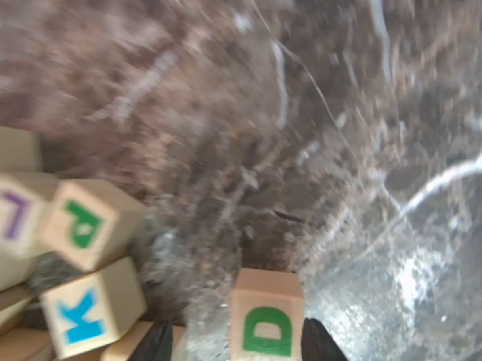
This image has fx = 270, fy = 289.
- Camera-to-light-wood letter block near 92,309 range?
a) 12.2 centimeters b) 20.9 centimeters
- a)
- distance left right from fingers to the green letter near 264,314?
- Right: 1.1 centimeters
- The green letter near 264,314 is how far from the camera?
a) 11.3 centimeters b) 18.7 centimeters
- a)
